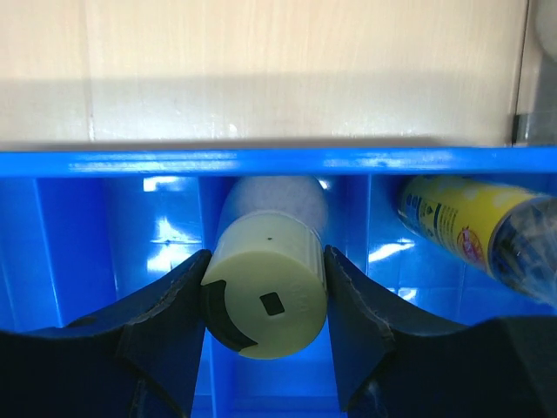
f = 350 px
Could you check which is nearer to the camera, the yellow bottle near (470, 228) or the pale-green-lidded jar near (265, 292)? -> the pale-green-lidded jar
Which is at a greater distance from the camera, the spot at pixel (414, 132) or the spot at pixel (335, 347)? -> the spot at pixel (414, 132)
What's the depth to the spot at pixel (248, 97)? No need to be exact. -> 0.21 m
I'd like to know which is nearer the camera: the spot at pixel (60, 239) or the spot at pixel (183, 244). -> the spot at pixel (60, 239)
What is the distance between the camera and the spot at pixel (28, 40)? No need to be exact. -> 0.21 m
Need depth of the spot at pixel (161, 387) from the camera. No need to be exact. -> 0.08 m
Give me the direct distance from the spot at pixel (161, 387) to the pale-green-lidded jar near (265, 292). No need to be exact. -> 0.04 m
